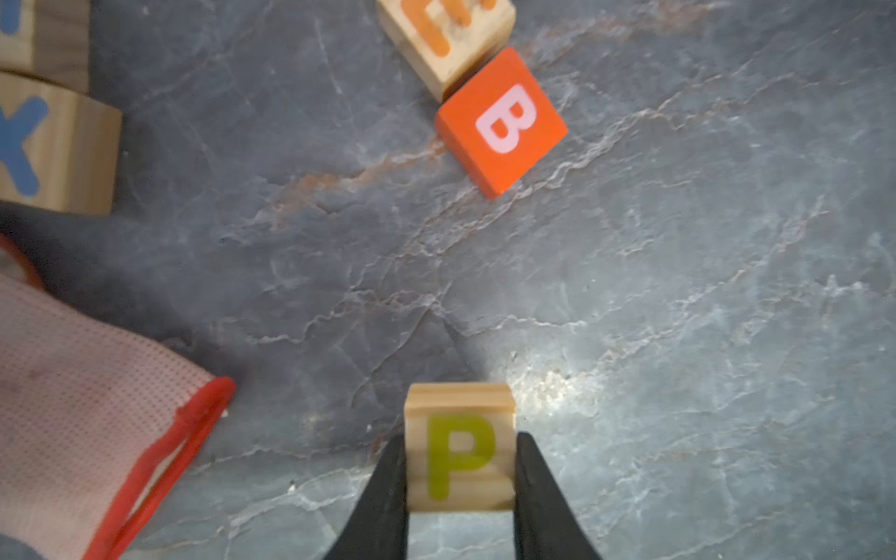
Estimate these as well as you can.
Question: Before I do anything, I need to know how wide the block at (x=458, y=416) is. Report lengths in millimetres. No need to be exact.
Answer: Approximately 29 mm

